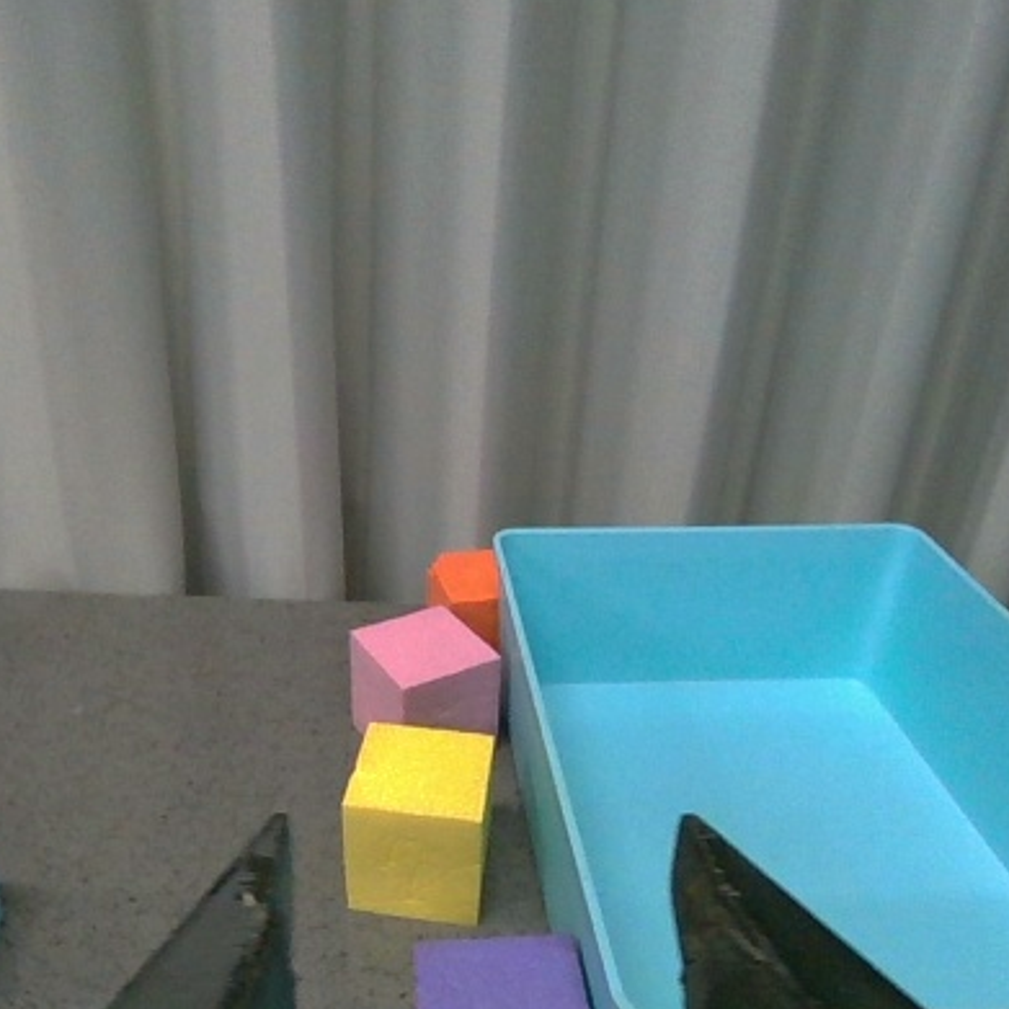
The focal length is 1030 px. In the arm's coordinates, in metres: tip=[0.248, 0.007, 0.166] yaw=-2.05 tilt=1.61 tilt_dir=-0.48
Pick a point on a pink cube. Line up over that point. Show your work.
Pink cube: at (424, 674)
Going straight down, the gripper lands: below the image
Offset right in the image ~ 0.009 m
Offset up in the image ~ 0.361 m
Image right, in the arm's axes = (cos(yaw), sin(yaw)) = (cos(-2.05), sin(-2.05)) = (-0.461, -0.887)
Image up, in the arm's axes = (-sin(yaw), cos(yaw)) = (0.887, -0.461)
Move = offset right * image right + offset up * image up = 0.009 * (-0.461, -0.887) + 0.361 * (0.887, -0.461) = (0.316, -0.174) m
Goal = tip + move = (0.248, 0.007) + (0.316, -0.174) = (0.564, -0.167) m
Distance to move = sqrt(0.316**2 + (-0.174)**2) = 0.361 m
Lined up to begin with (within 0.02 m)? 0.361 >= 0.02, so no
